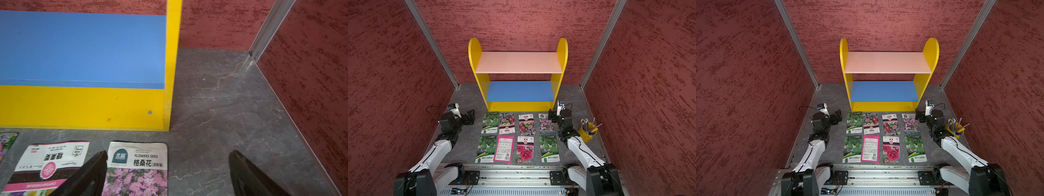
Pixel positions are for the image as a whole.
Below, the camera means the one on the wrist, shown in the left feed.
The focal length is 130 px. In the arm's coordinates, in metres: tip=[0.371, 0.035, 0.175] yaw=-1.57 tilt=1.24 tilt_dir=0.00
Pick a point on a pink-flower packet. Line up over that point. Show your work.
Pink-flower packet: pixel (137, 172)
Spot straight below the gripper: (165, 192)
Offset right in the image ≈ -0.050 m
Offset up in the image ≈ 0.025 m
Image right, in the arm's axes = (cos(yaw), sin(yaw)) = (cos(-1.57), sin(-1.57)) = (0.001, -1.000)
Image up, in the arm's axes = (-sin(yaw), cos(yaw)) = (1.000, 0.001)
Move = offset right * image right + offset up * image up = -0.050 * (0.001, -1.000) + 0.025 * (1.000, 0.001) = (0.025, 0.050) m
Goal = tip + move = (0.371, 0.035) + (0.025, 0.050) = (0.396, 0.085) m
Length of the move = sqrt(0.025^2 + 0.050^2) = 0.056 m
Lined up before moving (within 0.02 m)? 0.056 >= 0.02, so no
